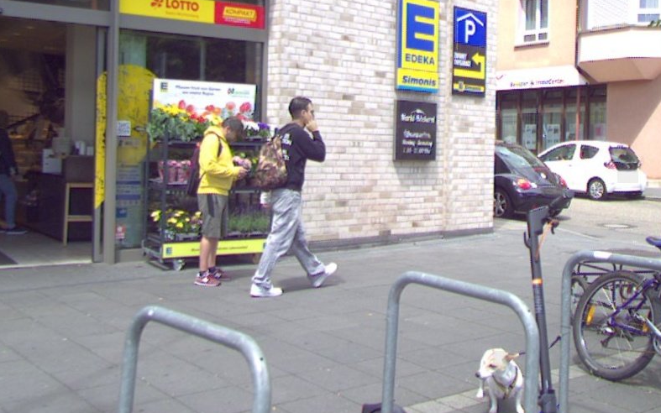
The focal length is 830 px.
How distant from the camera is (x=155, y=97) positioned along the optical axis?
9.21 m

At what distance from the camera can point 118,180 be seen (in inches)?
364

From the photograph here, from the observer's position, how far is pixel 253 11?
10.0 metres

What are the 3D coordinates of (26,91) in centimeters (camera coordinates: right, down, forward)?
(-593, -218, 1633)

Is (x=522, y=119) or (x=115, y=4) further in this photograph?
(x=522, y=119)

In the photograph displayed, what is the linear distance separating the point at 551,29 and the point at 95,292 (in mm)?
22813

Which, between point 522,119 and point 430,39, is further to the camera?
point 522,119

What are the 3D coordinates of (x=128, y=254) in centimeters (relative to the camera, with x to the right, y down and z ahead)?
(-223, 50, 932)

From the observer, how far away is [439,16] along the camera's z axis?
462 inches

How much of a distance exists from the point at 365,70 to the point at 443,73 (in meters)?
1.60

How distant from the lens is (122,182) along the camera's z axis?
9.29 m

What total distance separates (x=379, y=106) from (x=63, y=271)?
4660 mm

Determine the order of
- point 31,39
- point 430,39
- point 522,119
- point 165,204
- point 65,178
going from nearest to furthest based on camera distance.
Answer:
point 165,204
point 65,178
point 430,39
point 31,39
point 522,119

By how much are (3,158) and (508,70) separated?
2027cm

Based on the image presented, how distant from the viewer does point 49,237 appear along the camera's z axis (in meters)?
11.2

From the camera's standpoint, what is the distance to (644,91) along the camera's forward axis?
24554 mm

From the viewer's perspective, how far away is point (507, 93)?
30124 mm

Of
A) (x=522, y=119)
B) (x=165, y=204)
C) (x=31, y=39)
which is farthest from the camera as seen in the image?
(x=522, y=119)

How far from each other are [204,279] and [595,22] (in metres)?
20.0

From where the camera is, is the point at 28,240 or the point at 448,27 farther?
the point at 448,27

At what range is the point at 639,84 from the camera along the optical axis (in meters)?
24.6

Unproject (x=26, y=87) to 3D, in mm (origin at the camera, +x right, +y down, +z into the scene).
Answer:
(-5930, -2235, 16311)

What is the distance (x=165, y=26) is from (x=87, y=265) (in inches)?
106
